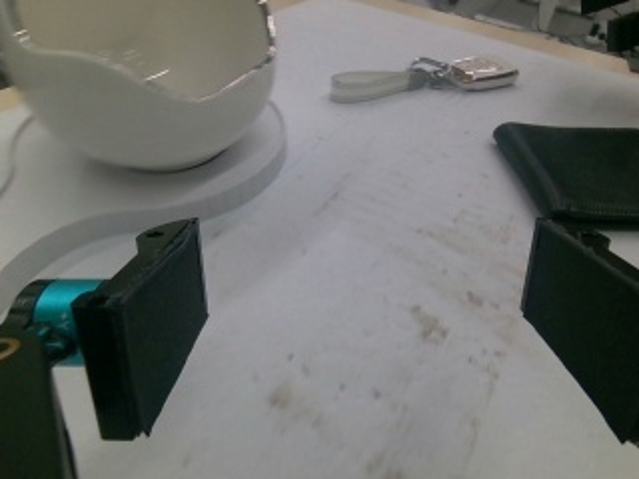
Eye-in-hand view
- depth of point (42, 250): 21.3 cm
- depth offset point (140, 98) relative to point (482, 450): 3.0 cm
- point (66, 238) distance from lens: 22.0 cm
